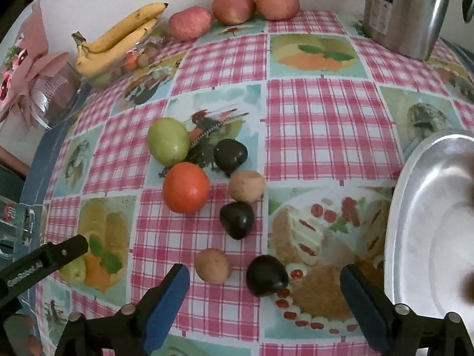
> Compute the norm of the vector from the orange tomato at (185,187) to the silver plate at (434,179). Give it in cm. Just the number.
20.4
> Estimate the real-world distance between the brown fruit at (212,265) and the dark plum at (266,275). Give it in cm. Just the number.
3.6
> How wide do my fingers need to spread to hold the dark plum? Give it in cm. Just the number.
2.7
